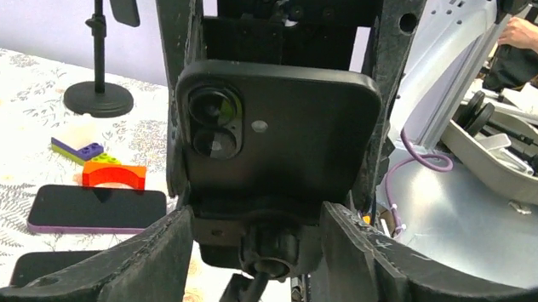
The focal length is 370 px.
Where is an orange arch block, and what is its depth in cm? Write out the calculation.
Position in the image: (100, 173)
Edge pixels: (83, 173), (145, 177)
Size in the image = sqrt((145 - 83)^2 + (177 - 173)^2) = 62 px
Physical size ≈ 7.3 cm
Depth = focal length * physical size / size in the image = 370 * 7.3 / 62 = 43.6 cm
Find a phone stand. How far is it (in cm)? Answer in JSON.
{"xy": [98, 98], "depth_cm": 62.2}
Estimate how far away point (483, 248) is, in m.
0.55
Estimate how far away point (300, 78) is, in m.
0.12
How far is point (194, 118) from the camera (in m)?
0.13
